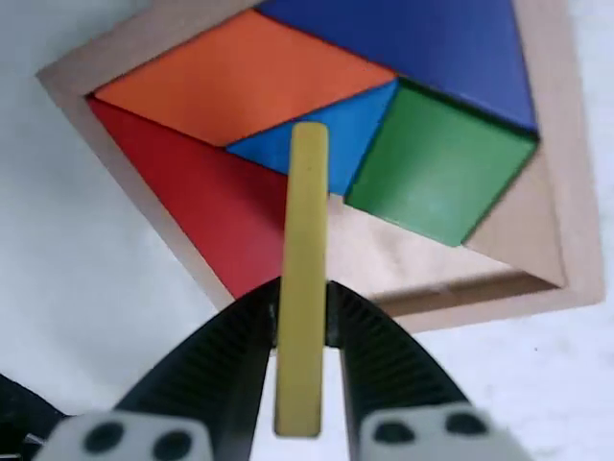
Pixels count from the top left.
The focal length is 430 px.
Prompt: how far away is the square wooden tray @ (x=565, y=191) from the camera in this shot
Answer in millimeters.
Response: I'd say 117 millimeters.

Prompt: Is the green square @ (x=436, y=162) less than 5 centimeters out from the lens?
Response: nope

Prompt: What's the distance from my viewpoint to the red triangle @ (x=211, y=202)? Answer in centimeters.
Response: Roughly 14 centimeters from the viewpoint.

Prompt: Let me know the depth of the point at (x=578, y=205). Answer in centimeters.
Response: Roughly 12 centimeters.

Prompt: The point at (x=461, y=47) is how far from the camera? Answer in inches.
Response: Close to 4 inches.

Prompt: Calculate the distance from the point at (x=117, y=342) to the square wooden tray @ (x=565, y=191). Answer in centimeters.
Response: It's about 18 centimeters.

